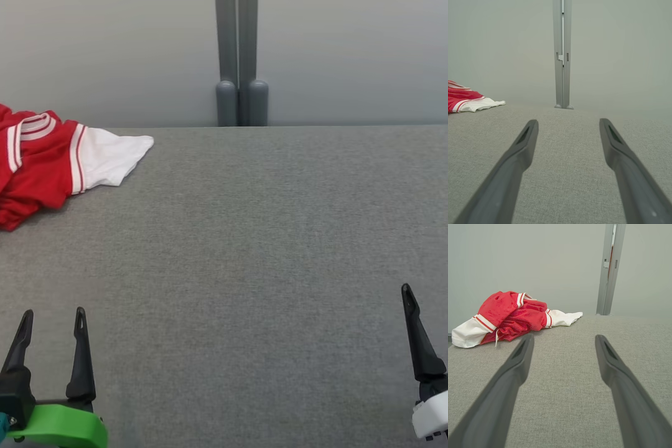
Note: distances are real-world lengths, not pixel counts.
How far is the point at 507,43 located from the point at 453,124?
516mm

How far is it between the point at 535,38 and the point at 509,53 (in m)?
0.163

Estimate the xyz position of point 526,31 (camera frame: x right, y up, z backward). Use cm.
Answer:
(-15.4, 37.2, -70.6)

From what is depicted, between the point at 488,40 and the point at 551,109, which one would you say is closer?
the point at 551,109

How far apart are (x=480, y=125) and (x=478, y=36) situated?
0.615 metres

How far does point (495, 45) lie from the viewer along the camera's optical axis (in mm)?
778

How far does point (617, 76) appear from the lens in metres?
0.679

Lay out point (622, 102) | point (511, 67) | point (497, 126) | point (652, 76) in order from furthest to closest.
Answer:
point (511, 67) > point (622, 102) > point (652, 76) > point (497, 126)

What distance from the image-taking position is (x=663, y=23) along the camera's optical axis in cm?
55.0

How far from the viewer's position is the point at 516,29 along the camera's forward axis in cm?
71.2

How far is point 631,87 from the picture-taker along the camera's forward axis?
2.231 ft

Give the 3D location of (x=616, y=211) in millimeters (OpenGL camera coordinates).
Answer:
(75, -132, -198)

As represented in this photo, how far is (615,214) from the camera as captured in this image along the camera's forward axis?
7.66 inches

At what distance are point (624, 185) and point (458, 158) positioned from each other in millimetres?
315

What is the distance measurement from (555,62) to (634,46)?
1.136ft

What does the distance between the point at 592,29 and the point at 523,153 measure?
672 millimetres

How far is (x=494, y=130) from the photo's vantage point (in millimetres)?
363

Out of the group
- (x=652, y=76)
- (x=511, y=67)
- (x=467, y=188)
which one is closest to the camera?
(x=467, y=188)

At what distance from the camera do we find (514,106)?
49.7cm

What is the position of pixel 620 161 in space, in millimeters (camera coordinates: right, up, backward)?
(30, -24, -74)

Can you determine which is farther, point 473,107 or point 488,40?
point 488,40

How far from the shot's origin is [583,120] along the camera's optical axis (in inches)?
16.17

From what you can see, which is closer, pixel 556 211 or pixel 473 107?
pixel 556 211
